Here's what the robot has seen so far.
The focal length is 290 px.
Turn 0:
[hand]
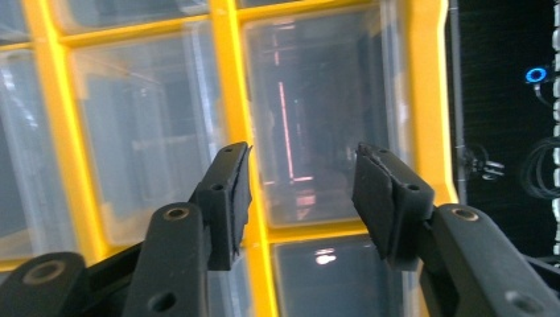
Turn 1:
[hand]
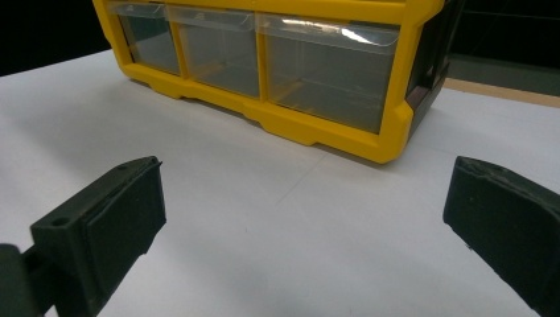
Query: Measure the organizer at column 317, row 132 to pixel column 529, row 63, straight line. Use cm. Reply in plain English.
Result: Roughly 128.4 cm in a straight line.
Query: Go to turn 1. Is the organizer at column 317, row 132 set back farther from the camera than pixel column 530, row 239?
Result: yes
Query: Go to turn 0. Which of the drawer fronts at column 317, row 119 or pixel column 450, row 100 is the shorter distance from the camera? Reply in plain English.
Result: The drawer fronts at column 317, row 119 is closer.
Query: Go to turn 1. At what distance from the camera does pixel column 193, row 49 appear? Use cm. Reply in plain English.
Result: About 30.5 cm.
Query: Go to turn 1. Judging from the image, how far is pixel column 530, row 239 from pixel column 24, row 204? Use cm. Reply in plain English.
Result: Just about 28.7 cm.
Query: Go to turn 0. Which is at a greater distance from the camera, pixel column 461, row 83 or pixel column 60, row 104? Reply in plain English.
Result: Pixel column 461, row 83 lies farther out.
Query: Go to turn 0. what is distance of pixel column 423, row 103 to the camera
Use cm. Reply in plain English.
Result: Roughly 14.3 cm.
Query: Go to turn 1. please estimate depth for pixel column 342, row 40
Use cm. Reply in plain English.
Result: Close to 19.5 cm.
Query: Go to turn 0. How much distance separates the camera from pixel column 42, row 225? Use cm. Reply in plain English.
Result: Around 15.2 cm.
